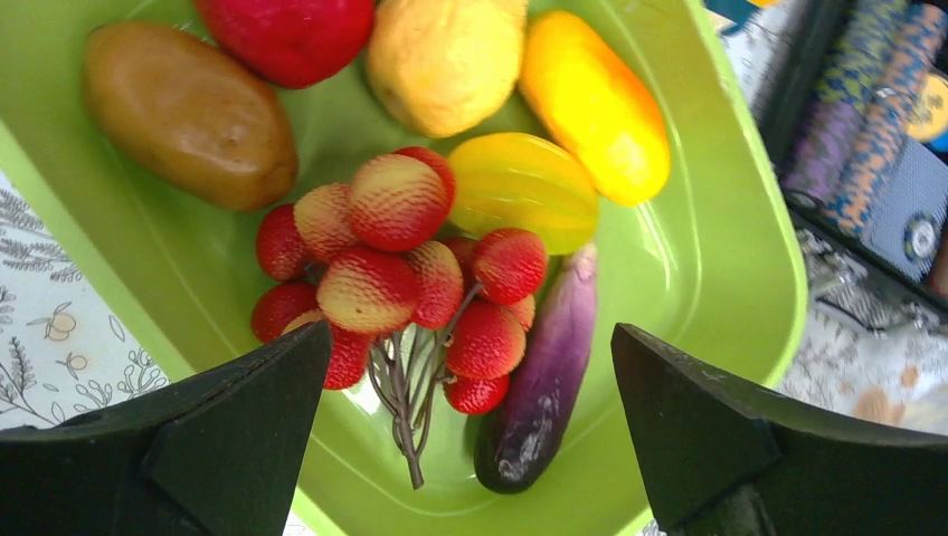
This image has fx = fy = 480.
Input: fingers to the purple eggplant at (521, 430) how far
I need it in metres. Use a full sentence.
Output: From the fingertips, the distance to the purple eggplant at (521, 430) comes to 0.14 meters.
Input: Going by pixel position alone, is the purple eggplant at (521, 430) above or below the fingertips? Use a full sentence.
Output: The purple eggplant at (521, 430) appears below the fingertips in the image.
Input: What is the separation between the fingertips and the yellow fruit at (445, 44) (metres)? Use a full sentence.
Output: From the end effector fingertips to the yellow fruit at (445, 44) it is 0.13 meters.
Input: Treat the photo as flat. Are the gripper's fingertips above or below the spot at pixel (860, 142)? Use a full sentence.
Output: The gripper's fingertips appear below the spot at pixel (860, 142) in the photo.
